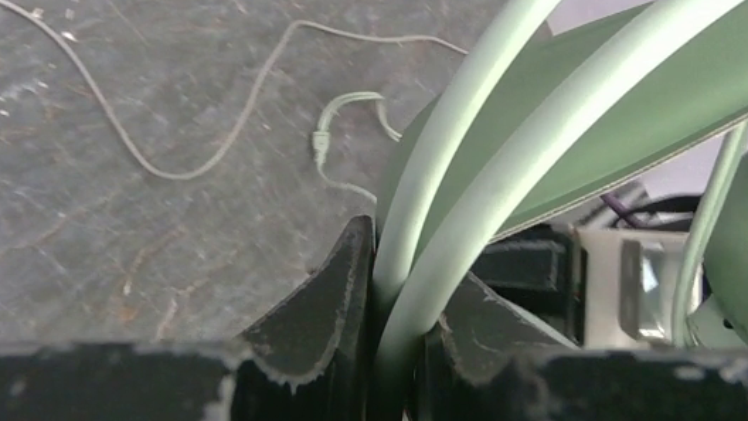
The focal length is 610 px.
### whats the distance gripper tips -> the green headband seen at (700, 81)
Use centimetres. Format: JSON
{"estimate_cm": 7.7}

